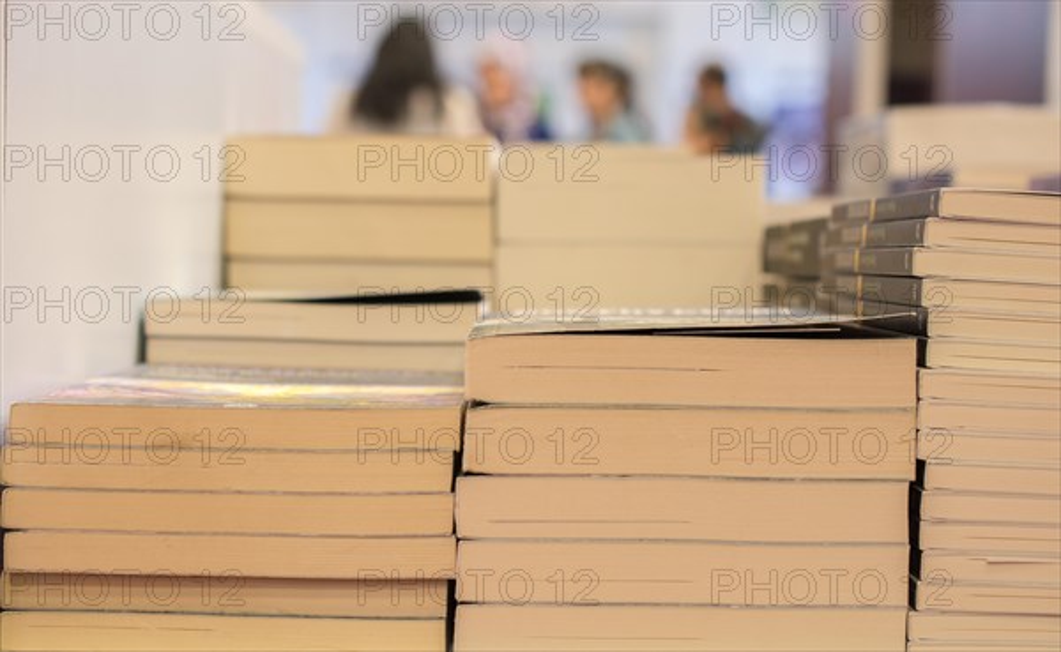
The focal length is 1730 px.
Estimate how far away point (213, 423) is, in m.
0.57
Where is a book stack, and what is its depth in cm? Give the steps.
Pixel: (313, 329)
Opposite edges: (144, 329), (469, 329)
Apparent span = 469 - 144 = 325 px
Actual span ~ 12.8 cm
Depth = focal length * actual span / apparent span = 1730 * 12.8 / 325 = 68.1 cm
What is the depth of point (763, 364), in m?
0.56
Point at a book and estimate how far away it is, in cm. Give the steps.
Pixel: (246, 412)
Opposite edges: (9, 419), (458, 409)
Apparent span = sqrt((458 - 9)**2 + (419 - 409)**2) = 449 px
Actual span ~ 14.8 cm
Depth = focal length * actual span / apparent span = 1730 * 14.8 / 449 = 57.0 cm
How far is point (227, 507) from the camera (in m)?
0.57
